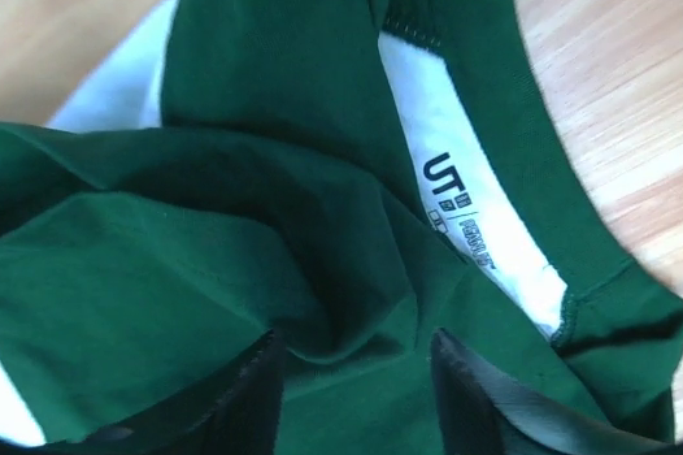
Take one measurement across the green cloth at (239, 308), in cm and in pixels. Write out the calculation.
Real span ≈ 22.7 cm
Opposite edges: (36, 419), (556, 136)
Apparent span = sqrt((556 - 36)^2 + (419 - 136)^2) = 592 px
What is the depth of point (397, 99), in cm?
16.0
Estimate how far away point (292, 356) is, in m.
0.159
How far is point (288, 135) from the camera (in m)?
0.151
